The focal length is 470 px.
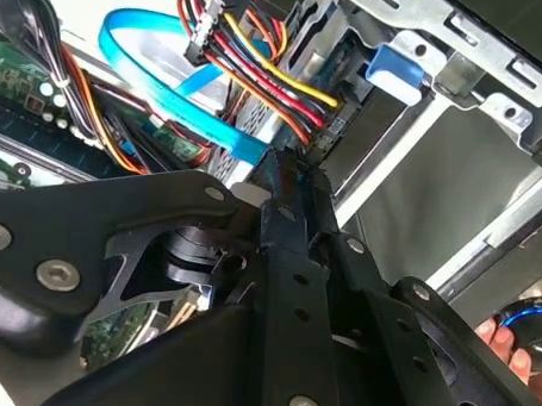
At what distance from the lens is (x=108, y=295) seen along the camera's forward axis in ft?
0.30

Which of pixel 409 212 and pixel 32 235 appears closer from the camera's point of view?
pixel 32 235

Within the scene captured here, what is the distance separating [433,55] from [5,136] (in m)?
0.24

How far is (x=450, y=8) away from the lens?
0.386 feet

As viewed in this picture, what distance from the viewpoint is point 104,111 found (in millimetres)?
245

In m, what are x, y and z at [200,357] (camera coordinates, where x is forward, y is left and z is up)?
(0.072, 0.011, -0.024)

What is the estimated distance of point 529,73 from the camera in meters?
0.13

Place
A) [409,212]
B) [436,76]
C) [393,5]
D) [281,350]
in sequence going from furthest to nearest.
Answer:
[409,212] > [436,76] > [393,5] > [281,350]

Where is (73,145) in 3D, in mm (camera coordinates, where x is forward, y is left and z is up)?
(293, 124, 36)

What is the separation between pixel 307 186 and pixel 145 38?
18.8 cm

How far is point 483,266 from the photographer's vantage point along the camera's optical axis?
6.44 inches

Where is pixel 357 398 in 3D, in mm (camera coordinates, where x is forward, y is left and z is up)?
(80, -15, -33)

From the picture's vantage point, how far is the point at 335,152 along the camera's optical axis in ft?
0.53

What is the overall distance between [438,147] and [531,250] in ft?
0.33

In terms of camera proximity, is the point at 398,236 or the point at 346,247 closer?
the point at 346,247

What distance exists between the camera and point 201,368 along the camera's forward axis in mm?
70

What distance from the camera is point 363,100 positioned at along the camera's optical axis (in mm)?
150

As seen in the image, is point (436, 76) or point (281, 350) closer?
point (281, 350)

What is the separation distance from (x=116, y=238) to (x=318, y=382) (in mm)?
44

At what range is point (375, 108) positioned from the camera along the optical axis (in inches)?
5.93

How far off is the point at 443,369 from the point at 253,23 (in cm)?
14.0

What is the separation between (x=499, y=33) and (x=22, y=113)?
0.889 feet

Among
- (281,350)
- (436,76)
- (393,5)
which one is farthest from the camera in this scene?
(436,76)
